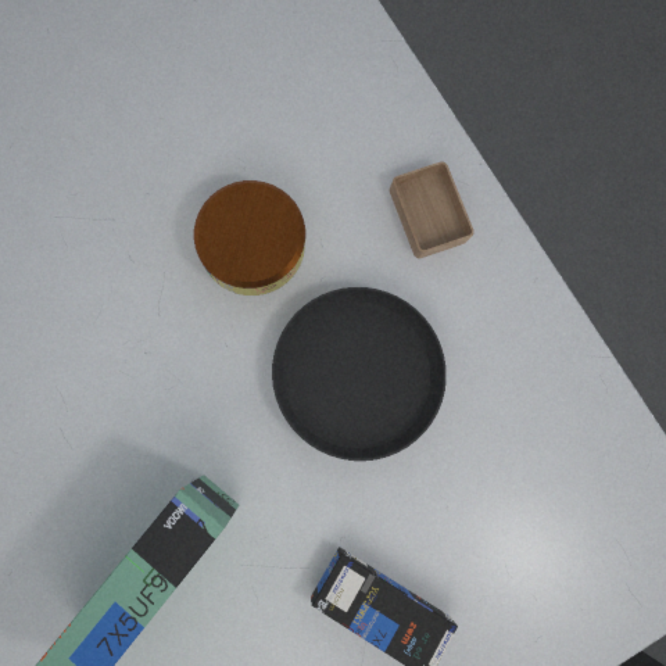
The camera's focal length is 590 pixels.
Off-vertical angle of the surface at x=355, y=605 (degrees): 90
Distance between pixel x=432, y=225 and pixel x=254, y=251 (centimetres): 14.9
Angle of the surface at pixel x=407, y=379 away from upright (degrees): 90
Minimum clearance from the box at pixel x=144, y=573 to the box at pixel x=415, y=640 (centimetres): 8.0
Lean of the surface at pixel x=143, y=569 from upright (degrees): 90
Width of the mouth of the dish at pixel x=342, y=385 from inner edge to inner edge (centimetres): 12.7
